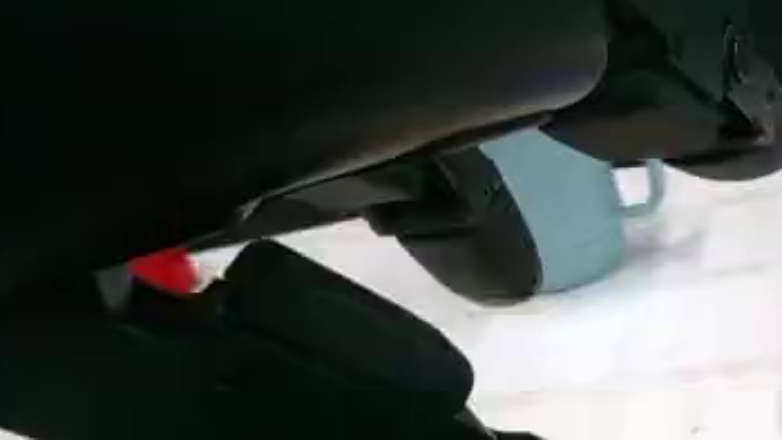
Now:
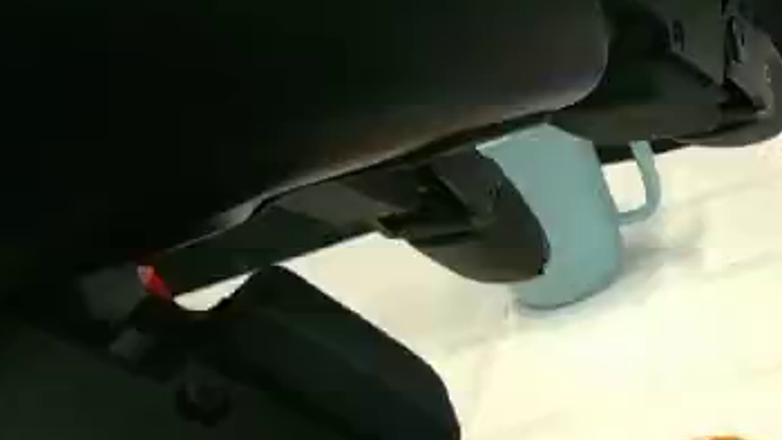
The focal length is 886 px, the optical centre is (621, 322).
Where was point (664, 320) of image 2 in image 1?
[653, 313]
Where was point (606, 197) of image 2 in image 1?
[611, 189]
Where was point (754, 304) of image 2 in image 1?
[742, 306]
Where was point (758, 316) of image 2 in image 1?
[745, 317]
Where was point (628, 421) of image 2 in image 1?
[601, 402]
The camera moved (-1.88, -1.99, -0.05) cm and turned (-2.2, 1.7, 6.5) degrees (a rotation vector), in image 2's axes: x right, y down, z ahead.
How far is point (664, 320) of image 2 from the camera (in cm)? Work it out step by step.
Same point in image 1: (653, 313)
Lens distortion: small
Without the rotation = (653, 313) rotated by (2.2, -1.7, -6.5) degrees = (624, 277)
Disparity in y = 277 - 320 = -43 px
Pixels from centre = 277 - 322 = -45 px
Depth = (focal length * move down - pixels from centre * move ahead) / disparity = (886 * (-1.99) - (-45) * (-0.05)) / (-43) = (-1763.14 - 2.25) / (-43) = -1765.39 / (-43) = 41.1 cm
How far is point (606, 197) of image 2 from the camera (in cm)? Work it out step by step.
Same point in image 1: (611, 189)
Lens distortion: small
Without the rotation = (611, 189) rotated by (2.2, -1.7, -6.5) degrees = (568, 157)
Disparity in y = 157 - 197 = -40 px
Pixels from centre = 157 - 322 = -165 px
Depth = (focal length * move down - pixels from centre * move ahead) / disparity = (886 * (-1.99) - (-165) * (-0.05)) / (-40) = (-1763.14 - 8.25) / (-40) = -1771.39 / (-40) = 44.3 cm
